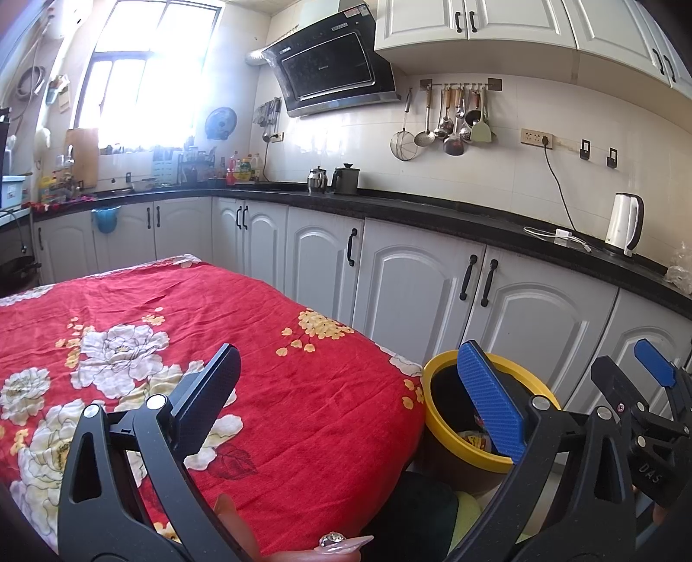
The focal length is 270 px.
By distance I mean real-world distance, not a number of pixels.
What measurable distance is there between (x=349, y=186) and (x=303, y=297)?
677 millimetres

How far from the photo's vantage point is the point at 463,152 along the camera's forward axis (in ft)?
3.531

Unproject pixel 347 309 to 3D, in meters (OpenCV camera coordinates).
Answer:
(0.006, 0.125, 0.969)

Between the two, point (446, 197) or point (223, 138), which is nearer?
point (446, 197)

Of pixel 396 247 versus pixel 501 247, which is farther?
pixel 396 247

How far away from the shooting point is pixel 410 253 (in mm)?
761

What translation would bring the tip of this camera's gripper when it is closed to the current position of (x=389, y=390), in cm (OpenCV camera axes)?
(5.3, 10.2, 16.3)

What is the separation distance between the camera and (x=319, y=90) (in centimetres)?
138.9

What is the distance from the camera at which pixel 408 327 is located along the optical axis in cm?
81.4

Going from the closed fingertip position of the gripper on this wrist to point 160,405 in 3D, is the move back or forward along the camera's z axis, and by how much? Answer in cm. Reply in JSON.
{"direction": "back", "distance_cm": 7.0}

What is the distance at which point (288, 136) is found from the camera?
1.798 meters

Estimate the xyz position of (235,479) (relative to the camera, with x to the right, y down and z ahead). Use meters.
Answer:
(-0.092, 0.169, 0.158)

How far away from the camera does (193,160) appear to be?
1.757m

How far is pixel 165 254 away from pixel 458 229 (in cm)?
160.8

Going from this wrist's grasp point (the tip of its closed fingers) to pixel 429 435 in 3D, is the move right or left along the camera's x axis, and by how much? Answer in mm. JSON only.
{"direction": "right", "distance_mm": 113}

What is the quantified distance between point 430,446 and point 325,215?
81.6 centimetres

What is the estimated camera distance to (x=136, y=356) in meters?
0.260

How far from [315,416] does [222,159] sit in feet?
7.498

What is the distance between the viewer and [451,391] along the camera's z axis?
456mm

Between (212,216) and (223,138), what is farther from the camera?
(223,138)

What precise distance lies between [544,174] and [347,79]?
3.769ft

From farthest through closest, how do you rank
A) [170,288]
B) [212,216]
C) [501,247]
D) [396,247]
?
1. [212,216]
2. [396,247]
3. [501,247]
4. [170,288]

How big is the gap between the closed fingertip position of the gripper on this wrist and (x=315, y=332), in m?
0.270

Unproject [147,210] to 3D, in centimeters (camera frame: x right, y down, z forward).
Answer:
(-118.1, -38.5, 122.9)

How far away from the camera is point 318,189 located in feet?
4.484

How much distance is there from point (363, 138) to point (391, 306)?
3.449 ft

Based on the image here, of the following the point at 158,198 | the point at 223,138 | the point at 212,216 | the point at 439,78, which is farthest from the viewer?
the point at 223,138
